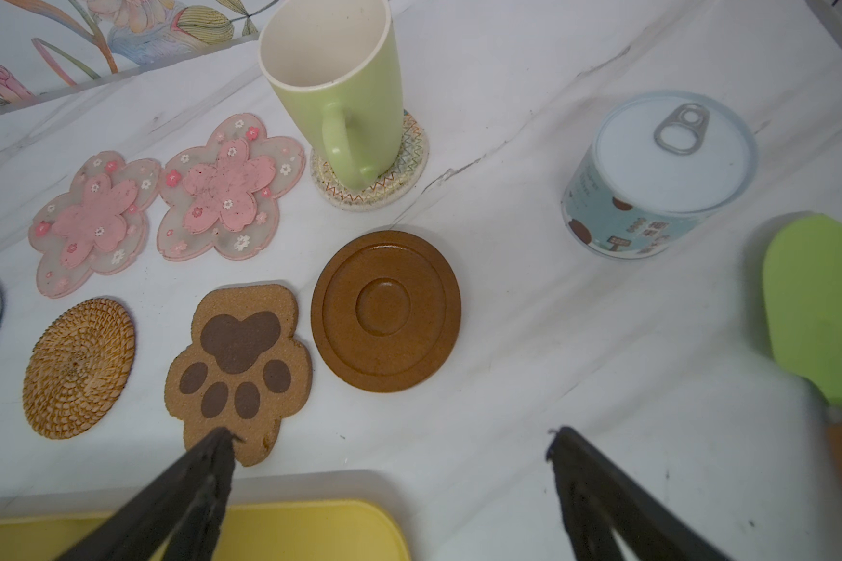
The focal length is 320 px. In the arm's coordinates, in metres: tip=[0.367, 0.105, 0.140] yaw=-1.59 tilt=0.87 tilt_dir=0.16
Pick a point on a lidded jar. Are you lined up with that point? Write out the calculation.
Lidded jar: at (659, 173)
Where the gripper would land if lowered straight down: (426, 420)
Gap right in the image: about 0.136 m
Gap up in the image: about 0.115 m
Image right, in the arm's axes = (cos(yaw), sin(yaw)) = (cos(-1.59), sin(-1.59)) = (-0.019, -1.000)
Image up, in the arm's axes = (-sin(yaw), cos(yaw)) = (1.000, -0.019)
Move = gap right * image right + gap up * image up = 0.136 * (-0.019, -1.000) + 0.115 * (1.000, -0.019) = (0.112, -0.138) m
Goal = tip + move = (0.367, 0.105) + (0.112, -0.138) = (0.479, -0.033) m
Distance to move = sqrt(0.112^2 + (-0.138)^2) = 0.178 m
Lined up (within 0.02 m)? 0.178 >= 0.02, so no
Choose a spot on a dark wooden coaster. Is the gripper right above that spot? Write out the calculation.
Dark wooden coaster: at (387, 311)
Where the gripper would land if lowered straight down: (426, 420)
Gap right in the image: about -0.024 m
Gap up in the image: about 0.068 m
Image right, in the arm's axes = (cos(yaw), sin(yaw)) = (cos(-1.59), sin(-1.59)) = (-0.019, -1.000)
Image up, in the arm's axes = (-sin(yaw), cos(yaw)) = (1.000, -0.019)
Move = gap right * image right + gap up * image up = -0.024 * (-0.019, -1.000) + 0.068 * (1.000, -0.019) = (0.068, 0.023) m
Goal = tip + move = (0.367, 0.105) + (0.068, 0.023) = (0.435, 0.128) m
Distance to move = sqrt(0.068^2 + 0.023^2) = 0.072 m
Lined up (within 0.02 m)? 0.072 >= 0.02, so no
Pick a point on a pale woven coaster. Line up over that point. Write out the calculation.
Pale woven coaster: at (408, 184)
Where the gripper would land if lowered straight down: (426, 420)
Gap right in the image: about -0.005 m
Gap up in the image: about 0.165 m
Image right, in the arm's axes = (cos(yaw), sin(yaw)) = (cos(-1.59), sin(-1.59)) = (-0.019, -1.000)
Image up, in the arm's axes = (-sin(yaw), cos(yaw)) = (1.000, -0.019)
Move = gap right * image right + gap up * image up = -0.005 * (-0.019, -1.000) + 0.165 * (1.000, -0.019) = (0.165, 0.002) m
Goal = tip + move = (0.367, 0.105) + (0.165, 0.002) = (0.532, 0.107) m
Distance to move = sqrt(0.165^2 + 0.002^2) = 0.165 m
Lined up before the move (within 0.02 m)? 0.165 >= 0.02, so no
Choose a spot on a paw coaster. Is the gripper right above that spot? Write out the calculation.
Paw coaster: at (238, 369)
Where the gripper would land if lowered straight down: (426, 420)
Gap right in the image: about -0.138 m
Gap up in the image: about 0.032 m
Image right, in the arm's axes = (cos(yaw), sin(yaw)) = (cos(-1.59), sin(-1.59)) = (-0.019, -1.000)
Image up, in the arm's axes = (-sin(yaw), cos(yaw)) = (1.000, -0.019)
Move = gap right * image right + gap up * image up = -0.138 * (-0.019, -1.000) + 0.032 * (1.000, -0.019) = (0.035, 0.137) m
Goal = tip + move = (0.367, 0.105) + (0.035, 0.137) = (0.402, 0.242) m
Distance to move = sqrt(0.035^2 + 0.137^2) = 0.141 m
Lined up (within 0.02 m)? 0.141 >= 0.02, so no
